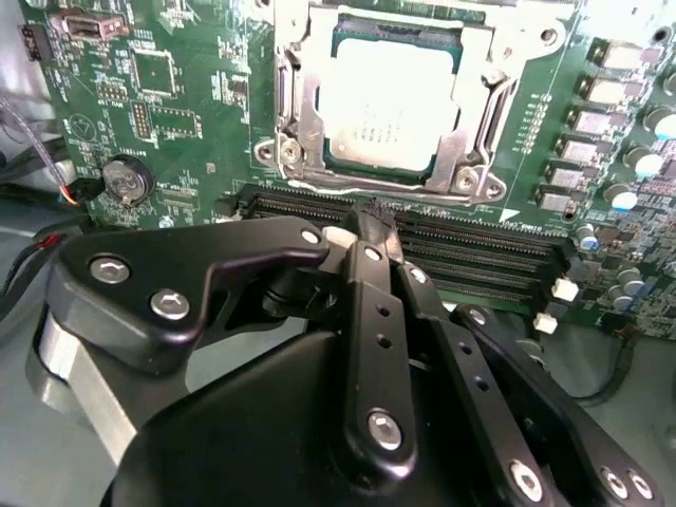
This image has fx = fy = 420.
Depth to the spot at (x=86, y=106), please. (in millimetres) 177 millimetres
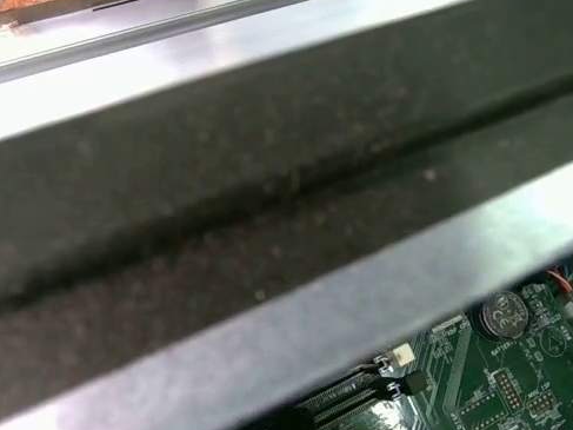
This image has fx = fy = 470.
Depth to the spot at (x=552, y=364), please. (in millimetres) 193 millimetres
